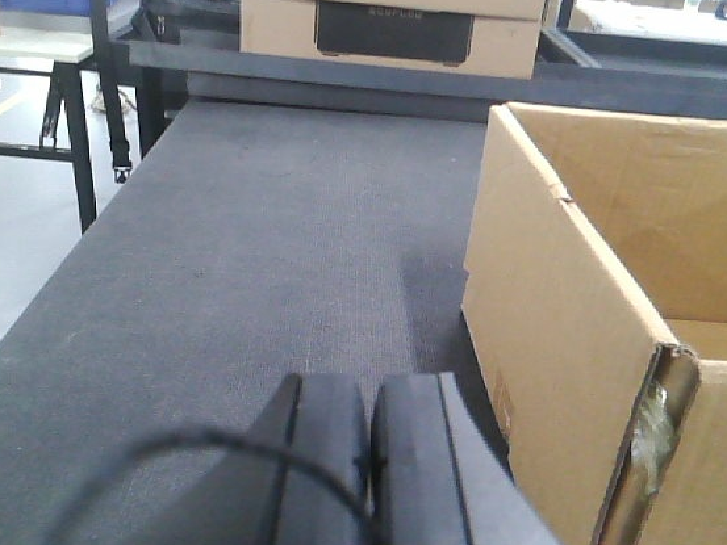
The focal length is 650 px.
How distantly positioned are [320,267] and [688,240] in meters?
0.337

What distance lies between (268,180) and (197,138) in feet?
0.555

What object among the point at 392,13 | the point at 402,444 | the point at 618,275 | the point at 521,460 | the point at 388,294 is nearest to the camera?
the point at 402,444

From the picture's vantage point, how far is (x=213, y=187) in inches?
30.91

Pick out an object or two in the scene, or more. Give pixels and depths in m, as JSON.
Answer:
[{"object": "open-topped carton", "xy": [572, 335], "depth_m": 0.331}]

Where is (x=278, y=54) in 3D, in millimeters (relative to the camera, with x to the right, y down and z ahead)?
(-136, -346, 1008)

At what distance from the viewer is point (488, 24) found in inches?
39.24

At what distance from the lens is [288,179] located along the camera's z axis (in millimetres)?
817

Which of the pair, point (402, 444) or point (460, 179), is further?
point (460, 179)

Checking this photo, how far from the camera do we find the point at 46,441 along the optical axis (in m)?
0.436

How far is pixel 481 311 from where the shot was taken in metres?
0.521

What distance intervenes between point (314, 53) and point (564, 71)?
395 millimetres

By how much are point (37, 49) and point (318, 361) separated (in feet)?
3.822

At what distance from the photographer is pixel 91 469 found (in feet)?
1.381

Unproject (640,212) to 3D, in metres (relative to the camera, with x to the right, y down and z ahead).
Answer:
(0.239, -0.052, 0.560)

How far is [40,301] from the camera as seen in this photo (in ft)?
1.843

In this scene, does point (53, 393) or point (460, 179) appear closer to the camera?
point (53, 393)

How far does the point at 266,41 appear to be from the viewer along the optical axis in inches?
39.33
